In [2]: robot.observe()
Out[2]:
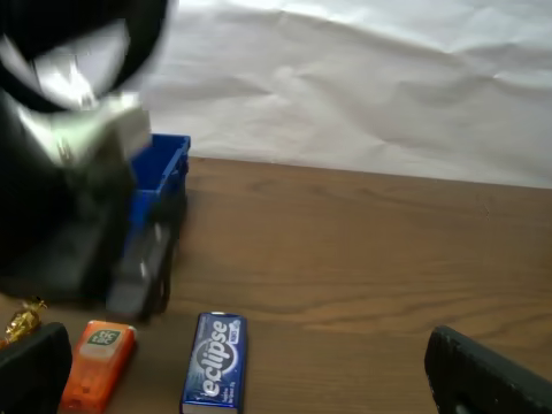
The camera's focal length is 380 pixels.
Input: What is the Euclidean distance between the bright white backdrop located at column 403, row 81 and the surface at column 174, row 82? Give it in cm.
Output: 33.4 cm
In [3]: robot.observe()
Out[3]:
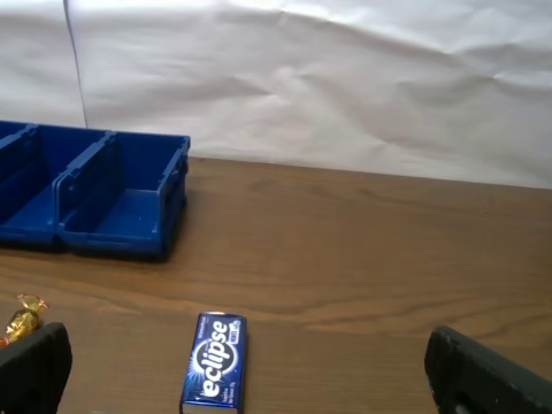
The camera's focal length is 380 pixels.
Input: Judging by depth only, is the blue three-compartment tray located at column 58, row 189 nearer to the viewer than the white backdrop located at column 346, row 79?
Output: Yes
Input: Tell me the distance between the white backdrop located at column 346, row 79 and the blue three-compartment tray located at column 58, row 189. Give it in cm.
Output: 41.0 cm
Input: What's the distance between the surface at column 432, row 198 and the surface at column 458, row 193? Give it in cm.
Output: 5.3 cm
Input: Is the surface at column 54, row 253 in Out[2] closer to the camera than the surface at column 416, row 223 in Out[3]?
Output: Yes
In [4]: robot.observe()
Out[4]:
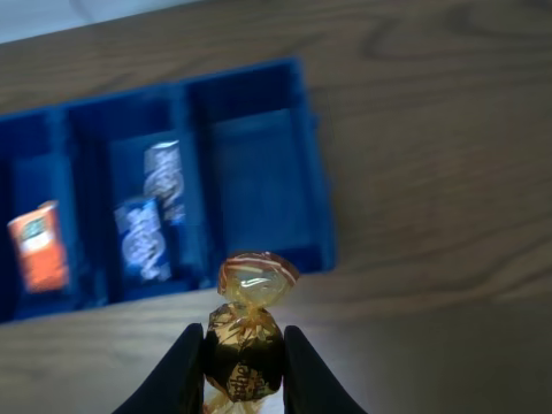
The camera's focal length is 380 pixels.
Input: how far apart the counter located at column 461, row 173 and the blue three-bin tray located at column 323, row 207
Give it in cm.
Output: 17.0 cm
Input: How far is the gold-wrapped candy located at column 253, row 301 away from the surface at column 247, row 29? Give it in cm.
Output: 36.8 cm
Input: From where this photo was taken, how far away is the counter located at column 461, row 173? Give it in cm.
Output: 36.7 cm
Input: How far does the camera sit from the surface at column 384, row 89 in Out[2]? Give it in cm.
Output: 56.2 cm
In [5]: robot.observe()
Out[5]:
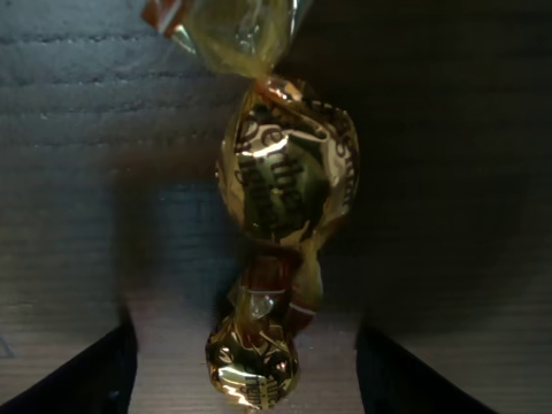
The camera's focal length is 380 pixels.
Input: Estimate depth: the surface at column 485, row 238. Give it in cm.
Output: 8.4 cm
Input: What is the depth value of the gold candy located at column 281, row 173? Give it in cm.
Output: 5.7 cm
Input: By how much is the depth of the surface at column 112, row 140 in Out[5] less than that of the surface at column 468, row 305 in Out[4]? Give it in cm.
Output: 28.1 cm
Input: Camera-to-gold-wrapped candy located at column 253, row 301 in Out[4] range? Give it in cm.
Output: 9.0 cm
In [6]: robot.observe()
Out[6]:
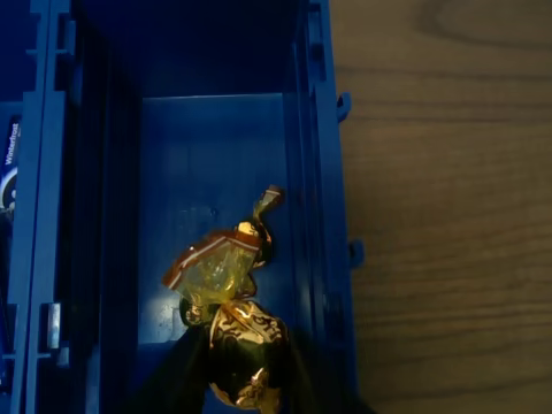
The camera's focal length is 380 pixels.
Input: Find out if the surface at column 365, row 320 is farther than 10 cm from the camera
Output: Yes
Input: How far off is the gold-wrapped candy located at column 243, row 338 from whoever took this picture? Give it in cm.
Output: 9.1 cm
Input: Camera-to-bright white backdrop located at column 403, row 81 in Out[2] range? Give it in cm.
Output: 55.6 cm
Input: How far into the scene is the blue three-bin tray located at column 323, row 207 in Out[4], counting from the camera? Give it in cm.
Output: 27.8 cm
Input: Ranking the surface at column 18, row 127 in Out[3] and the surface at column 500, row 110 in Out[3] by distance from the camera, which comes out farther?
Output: The surface at column 500, row 110 in Out[3]
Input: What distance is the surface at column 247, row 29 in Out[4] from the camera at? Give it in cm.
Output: 39.3 cm
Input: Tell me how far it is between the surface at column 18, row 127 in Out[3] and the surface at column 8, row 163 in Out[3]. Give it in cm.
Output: 7.8 cm
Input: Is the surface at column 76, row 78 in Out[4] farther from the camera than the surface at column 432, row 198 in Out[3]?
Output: No
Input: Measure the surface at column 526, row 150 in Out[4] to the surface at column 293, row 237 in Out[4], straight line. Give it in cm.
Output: 23.5 cm
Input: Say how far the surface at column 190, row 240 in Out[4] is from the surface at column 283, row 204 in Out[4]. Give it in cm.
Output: 11.2 cm
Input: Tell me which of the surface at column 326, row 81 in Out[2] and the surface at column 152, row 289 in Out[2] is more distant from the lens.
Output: The surface at column 326, row 81 in Out[2]
